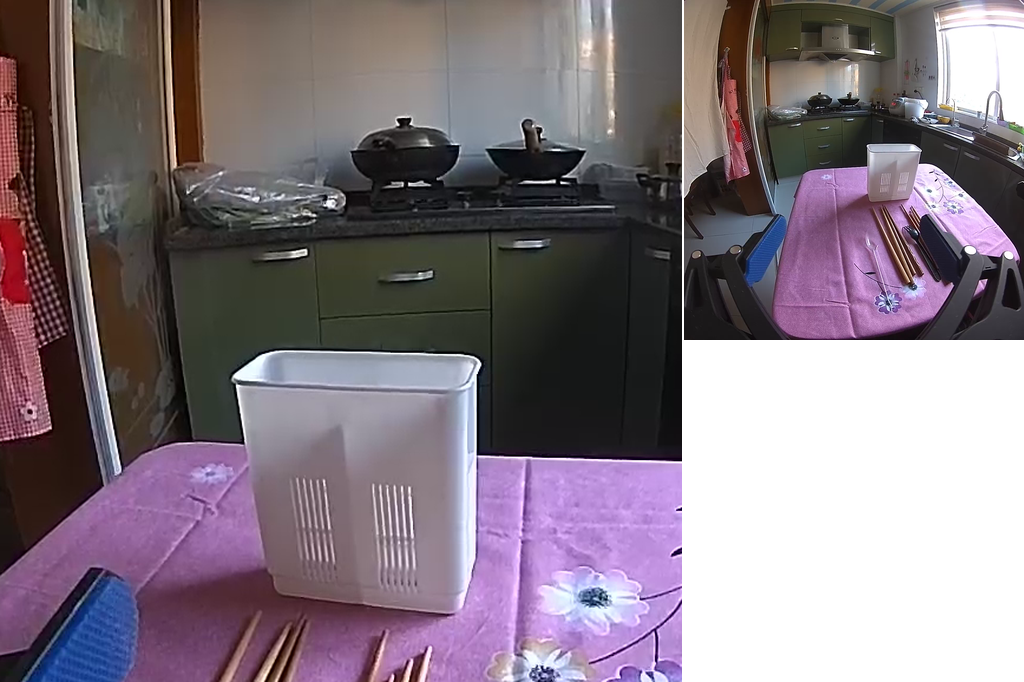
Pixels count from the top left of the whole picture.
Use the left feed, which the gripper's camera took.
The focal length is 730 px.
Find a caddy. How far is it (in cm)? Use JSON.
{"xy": [365, 480], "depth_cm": 42.9}
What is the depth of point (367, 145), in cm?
203.2
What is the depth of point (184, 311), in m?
1.93
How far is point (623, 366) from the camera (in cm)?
207.1
